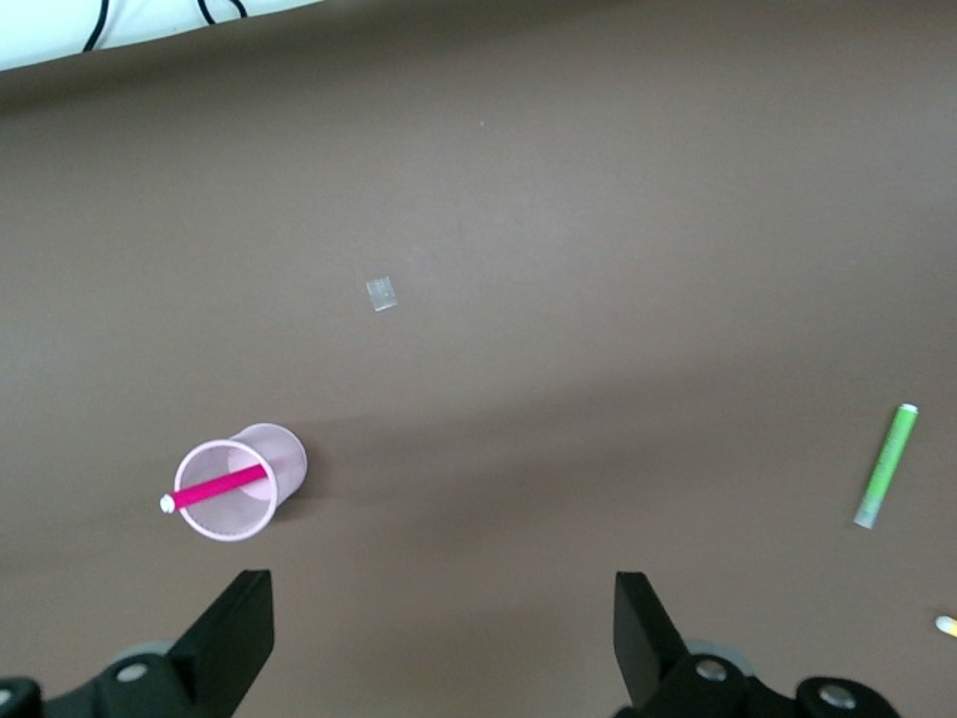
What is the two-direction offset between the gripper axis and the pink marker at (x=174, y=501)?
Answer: 252 mm left, then 81 mm down.
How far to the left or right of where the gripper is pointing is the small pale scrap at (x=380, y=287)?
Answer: 92 mm left.
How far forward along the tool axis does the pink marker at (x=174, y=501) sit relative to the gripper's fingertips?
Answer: 317 mm.
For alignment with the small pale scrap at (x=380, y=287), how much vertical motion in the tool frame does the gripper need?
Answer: 103 mm up.
